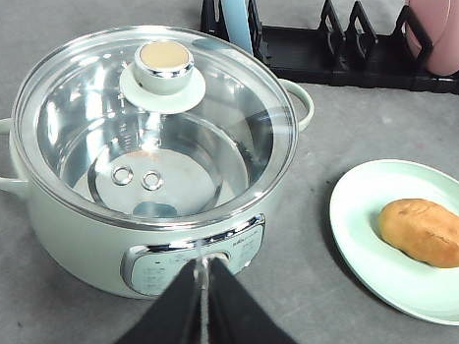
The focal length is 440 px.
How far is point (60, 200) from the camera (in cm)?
32.3
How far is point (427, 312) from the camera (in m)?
0.44
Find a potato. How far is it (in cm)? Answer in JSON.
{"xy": [419, 227], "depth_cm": 45.7}
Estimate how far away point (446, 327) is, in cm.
44.0
